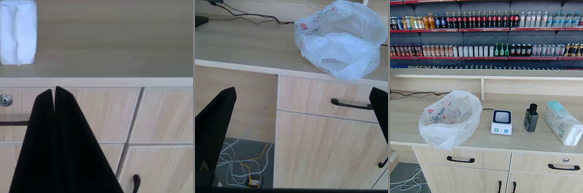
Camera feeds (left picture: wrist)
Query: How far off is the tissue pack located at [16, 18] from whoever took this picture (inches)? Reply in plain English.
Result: Maybe 13.6 in.
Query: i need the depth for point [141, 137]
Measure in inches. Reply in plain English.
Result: The camera is 19.6 in from point [141, 137].
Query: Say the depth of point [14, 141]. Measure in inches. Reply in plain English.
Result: 17.4 in from the camera.
